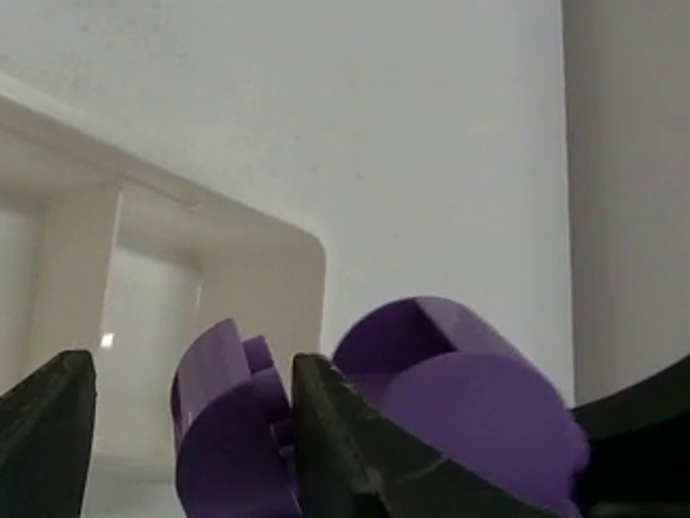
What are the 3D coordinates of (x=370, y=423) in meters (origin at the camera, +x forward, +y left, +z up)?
(0.108, -0.003, -0.021)

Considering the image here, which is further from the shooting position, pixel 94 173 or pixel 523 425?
pixel 94 173

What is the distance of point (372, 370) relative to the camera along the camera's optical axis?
0.527ft

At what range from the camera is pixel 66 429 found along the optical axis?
127mm

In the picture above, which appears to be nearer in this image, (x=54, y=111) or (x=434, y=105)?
(x=54, y=111)

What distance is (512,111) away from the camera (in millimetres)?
642

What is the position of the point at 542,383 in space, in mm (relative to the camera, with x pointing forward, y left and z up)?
(146, -33, -21)

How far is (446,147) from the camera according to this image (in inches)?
21.48

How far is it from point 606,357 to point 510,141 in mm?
223

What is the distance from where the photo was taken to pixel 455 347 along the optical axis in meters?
0.146

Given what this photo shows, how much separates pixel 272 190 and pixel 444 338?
0.249 m

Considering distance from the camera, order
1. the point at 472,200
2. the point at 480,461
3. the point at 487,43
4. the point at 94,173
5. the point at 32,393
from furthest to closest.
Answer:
the point at 487,43 > the point at 472,200 > the point at 94,173 > the point at 480,461 > the point at 32,393

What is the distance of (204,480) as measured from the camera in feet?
0.453

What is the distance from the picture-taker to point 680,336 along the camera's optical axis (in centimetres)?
70.6

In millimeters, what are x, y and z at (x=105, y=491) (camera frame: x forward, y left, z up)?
(294, 88, -85)

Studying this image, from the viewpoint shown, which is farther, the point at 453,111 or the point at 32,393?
the point at 453,111

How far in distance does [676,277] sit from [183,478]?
64.8 centimetres

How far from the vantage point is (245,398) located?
0.137 m

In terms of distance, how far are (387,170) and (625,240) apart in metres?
0.337

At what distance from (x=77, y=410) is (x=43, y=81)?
7.29 inches

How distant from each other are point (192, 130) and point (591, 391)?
1.660 feet

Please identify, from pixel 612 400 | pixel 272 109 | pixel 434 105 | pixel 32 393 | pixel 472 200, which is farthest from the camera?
pixel 472 200

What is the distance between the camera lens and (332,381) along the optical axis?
0.128 metres
